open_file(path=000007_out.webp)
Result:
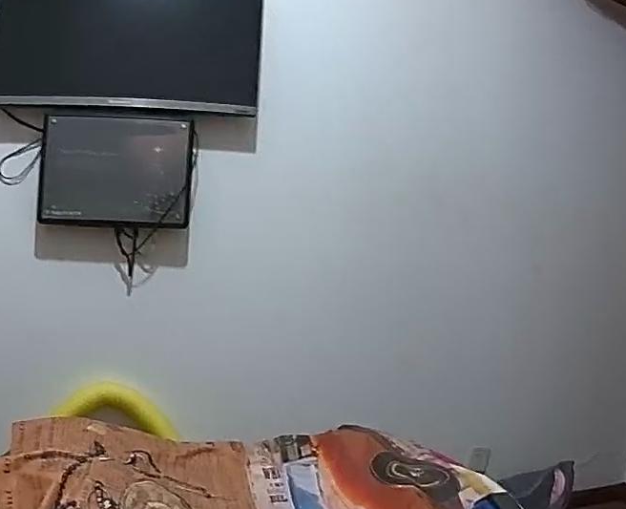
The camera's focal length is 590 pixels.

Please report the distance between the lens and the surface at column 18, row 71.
1.36 m.
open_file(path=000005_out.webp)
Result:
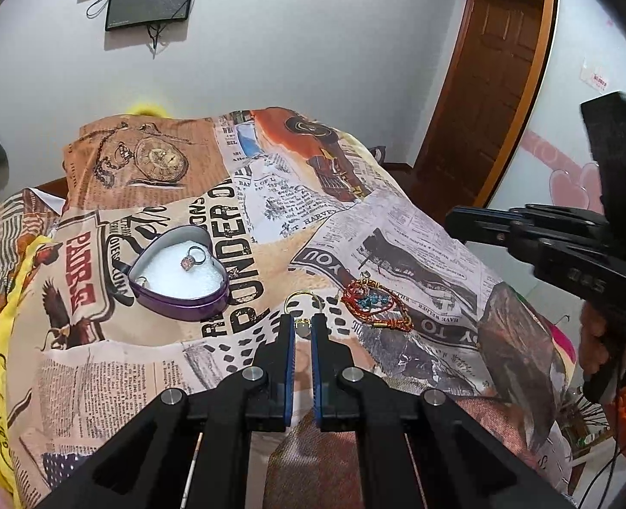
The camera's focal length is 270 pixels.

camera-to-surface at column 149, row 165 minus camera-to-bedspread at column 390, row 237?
0.08 m.
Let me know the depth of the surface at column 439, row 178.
1.93 m.
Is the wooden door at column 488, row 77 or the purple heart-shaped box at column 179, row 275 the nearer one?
The purple heart-shaped box.
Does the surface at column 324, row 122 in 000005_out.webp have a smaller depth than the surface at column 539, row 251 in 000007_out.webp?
Yes.
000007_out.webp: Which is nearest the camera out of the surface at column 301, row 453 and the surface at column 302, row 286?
The surface at column 301, row 453.
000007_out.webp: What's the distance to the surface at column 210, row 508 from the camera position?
0.80 m.
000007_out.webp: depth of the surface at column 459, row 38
1.82 m.
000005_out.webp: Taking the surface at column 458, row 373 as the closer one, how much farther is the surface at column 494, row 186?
0.86 m.
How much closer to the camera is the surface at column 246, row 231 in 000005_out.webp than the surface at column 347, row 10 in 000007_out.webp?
1.37 m.
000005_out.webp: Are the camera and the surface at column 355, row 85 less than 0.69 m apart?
No.
